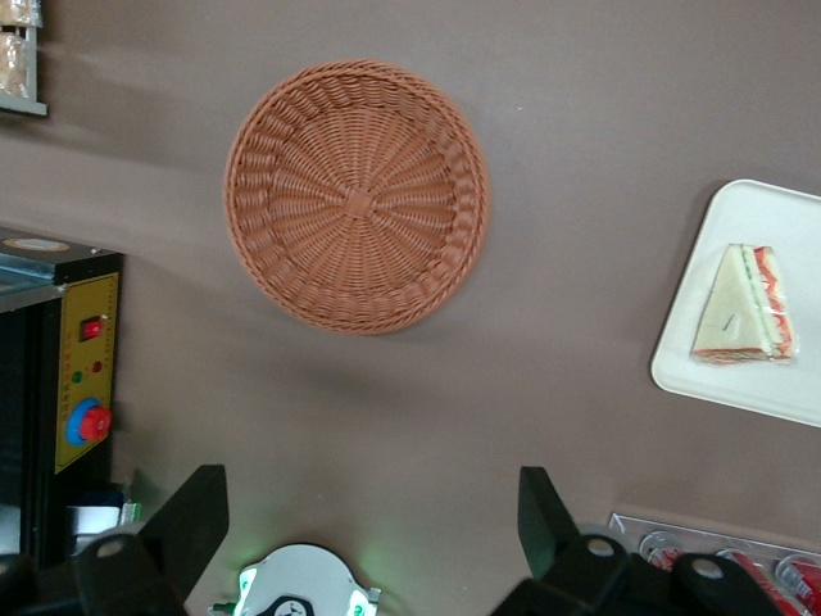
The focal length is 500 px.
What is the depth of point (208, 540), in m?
0.135
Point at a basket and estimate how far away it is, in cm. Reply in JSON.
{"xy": [357, 193], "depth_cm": 58.0}
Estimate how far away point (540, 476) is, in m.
0.137
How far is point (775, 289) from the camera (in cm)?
54.7
